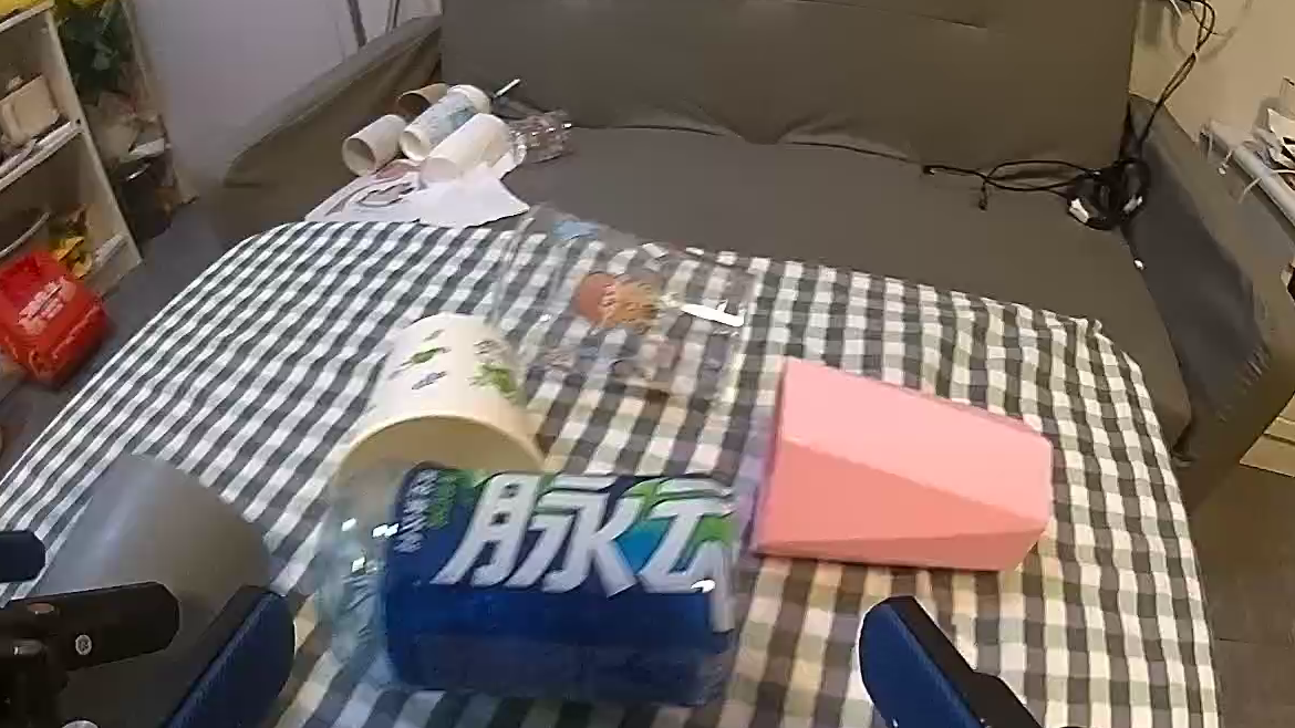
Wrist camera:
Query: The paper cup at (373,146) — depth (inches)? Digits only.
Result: 39.2
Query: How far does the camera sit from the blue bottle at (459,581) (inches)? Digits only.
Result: 6.4
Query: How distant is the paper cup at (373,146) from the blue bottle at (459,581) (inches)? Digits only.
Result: 38.9
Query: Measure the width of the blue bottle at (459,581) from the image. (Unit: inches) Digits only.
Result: 2.4
